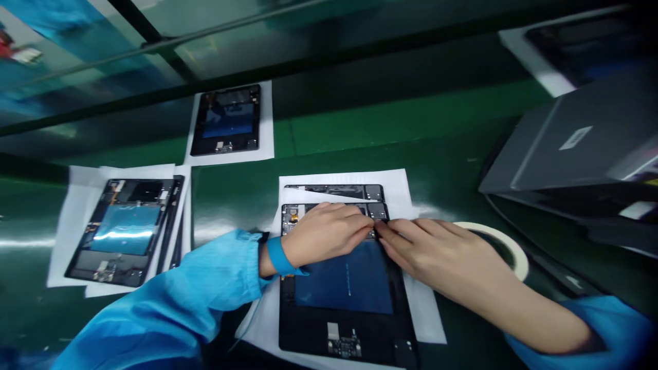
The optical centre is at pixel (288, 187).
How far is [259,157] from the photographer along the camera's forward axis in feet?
1.069

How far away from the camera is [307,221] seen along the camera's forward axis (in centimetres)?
21.5

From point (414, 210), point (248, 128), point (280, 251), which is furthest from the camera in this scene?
point (248, 128)

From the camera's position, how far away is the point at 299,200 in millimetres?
272

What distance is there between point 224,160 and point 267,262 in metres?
0.261

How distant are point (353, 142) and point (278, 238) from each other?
0.829 feet

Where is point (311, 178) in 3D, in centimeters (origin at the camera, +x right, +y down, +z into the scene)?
(3.9, -2.1, 28.7)

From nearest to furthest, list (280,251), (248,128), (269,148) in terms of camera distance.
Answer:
(280,251) < (269,148) < (248,128)

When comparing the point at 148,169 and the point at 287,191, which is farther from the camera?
the point at 148,169

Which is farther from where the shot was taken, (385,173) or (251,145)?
(251,145)

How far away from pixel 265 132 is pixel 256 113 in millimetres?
74

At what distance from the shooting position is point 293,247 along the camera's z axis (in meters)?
0.202

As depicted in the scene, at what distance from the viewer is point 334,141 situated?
1.020 ft

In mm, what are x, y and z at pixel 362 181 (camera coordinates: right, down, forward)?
(117, -14, 266)

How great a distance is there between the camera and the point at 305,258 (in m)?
0.192

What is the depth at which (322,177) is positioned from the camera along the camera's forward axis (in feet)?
0.927

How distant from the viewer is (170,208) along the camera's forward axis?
12.16 inches

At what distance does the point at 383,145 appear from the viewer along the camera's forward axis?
0.289 metres

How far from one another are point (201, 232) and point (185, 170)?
6.66 inches

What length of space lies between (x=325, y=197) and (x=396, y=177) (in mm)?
115

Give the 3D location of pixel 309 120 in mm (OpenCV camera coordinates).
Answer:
(43, -186, 346)

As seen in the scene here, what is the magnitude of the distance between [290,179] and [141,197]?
0.357 metres
